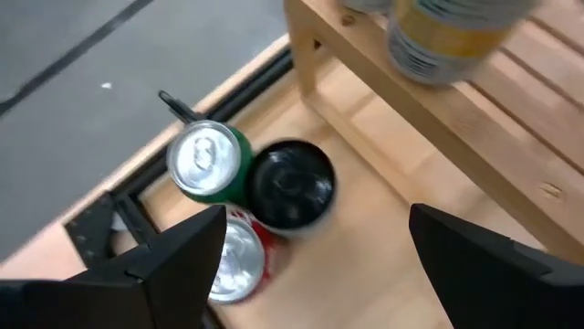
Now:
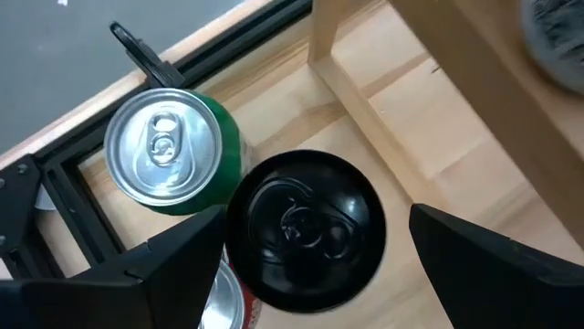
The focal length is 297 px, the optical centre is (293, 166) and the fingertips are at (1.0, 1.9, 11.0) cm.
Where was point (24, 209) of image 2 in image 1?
[103, 230]
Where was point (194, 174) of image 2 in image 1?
[224, 173]
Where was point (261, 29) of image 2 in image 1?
[260, 82]
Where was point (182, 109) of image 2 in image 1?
[213, 134]
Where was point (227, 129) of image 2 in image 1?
[244, 144]
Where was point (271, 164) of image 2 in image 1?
[267, 150]
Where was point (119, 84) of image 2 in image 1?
[165, 132]
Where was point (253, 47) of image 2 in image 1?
[258, 94]
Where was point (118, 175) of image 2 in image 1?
[178, 179]
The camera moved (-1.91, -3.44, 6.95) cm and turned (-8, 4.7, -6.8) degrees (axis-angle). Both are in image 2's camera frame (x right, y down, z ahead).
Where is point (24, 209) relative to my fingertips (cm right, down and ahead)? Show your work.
Match in image 1: (103, 230)
Lens distortion: small
Without the rotation = (103, 230) rotated by (8, -4.7, 6.8) degrees = (66, 165)
Shift in y = 165 − 209 = -44 px
Pixels from centre = 165 − 166 = -1 px
Depth = (focal length × move down − pixels from centre × move ahead) / shift = (297 × (-3.44) − (-1) × 6.95) / (-44) = (-1021.68 − (-6.95)) / (-44) = -1014.73 / (-44) = 23.1 cm
Right of the camera ≈ -21.3 cm
Down from the camera ≈ 3.4 cm
Offset = (right, down, depth) − fingertips = (-21.3, 3.4, 23.1) − (1.0, 1.9, 11.0) = (-22.3, 1.5, 12.1) cm
Between the fingers? no
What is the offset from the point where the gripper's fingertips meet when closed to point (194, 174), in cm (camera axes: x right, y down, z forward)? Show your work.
Match in image 1: (224, 173)
Lens distortion: small
Without the rotation = (224, 173) rotated by (8, -4.7, 6.8) degrees = (199, 121)
Shift in y = 121 − 174 = -53 px
Pixels from centre = 121 − 166 = -45 px
Depth = (focal length × move down − pixels from centre × move ahead) / shift = (297 × (-3.44) − (-45) × 6.95) / (-53) = (-1021.68 − (-312.75)) / (-53) = -708.93 / (-53) = 13.4 cm
Right of the camera = (x − centre x) × depth / focal length = (194 − 293) × 13.4 / 297 = -4.5 cm
Down from the camera = (y − centre y) × depth / focal length = (174 − 166) × 13.4 / 297 = 0.4 cm
Offset = (right, down, depth) − fingertips = (-4.5, 0.4, 13.4) − (1.0, 1.9, 11.0) = (-5.5, -1.5, 2.4) cm
Between the fingers? no
